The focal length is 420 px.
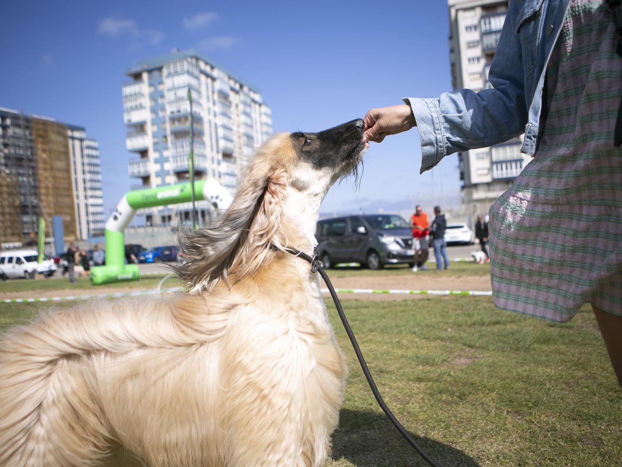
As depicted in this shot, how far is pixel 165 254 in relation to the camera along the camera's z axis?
32.3 meters

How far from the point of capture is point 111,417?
5.77 ft

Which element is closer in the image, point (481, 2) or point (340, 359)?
point (340, 359)

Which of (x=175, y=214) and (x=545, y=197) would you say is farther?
(x=175, y=214)

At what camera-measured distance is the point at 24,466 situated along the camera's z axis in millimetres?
1600

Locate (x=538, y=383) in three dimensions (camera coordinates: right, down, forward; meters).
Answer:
(1.87, 1.24, 3.45)

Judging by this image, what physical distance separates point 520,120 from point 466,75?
58.2 m

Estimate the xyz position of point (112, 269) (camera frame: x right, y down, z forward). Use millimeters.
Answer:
(-7104, 1280, 14776)

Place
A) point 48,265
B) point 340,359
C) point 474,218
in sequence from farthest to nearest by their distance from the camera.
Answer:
point 474,218, point 48,265, point 340,359

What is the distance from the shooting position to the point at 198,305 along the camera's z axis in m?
1.96

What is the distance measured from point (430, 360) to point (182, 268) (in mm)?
2933

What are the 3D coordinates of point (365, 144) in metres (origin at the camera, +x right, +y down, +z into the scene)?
(0.32, -0.53, 2.48)

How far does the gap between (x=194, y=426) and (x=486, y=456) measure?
1.74m

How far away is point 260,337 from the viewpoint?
72.1 inches

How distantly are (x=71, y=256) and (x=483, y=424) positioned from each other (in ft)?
63.9

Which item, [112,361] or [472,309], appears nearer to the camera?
[112,361]

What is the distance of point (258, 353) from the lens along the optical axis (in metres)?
1.80

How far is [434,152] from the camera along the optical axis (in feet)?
6.13

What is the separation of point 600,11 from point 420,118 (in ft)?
2.36

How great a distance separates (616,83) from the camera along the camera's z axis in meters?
1.24

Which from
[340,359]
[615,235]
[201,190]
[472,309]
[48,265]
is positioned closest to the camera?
[615,235]

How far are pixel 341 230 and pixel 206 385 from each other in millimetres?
14227

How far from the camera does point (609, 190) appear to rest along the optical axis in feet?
4.20
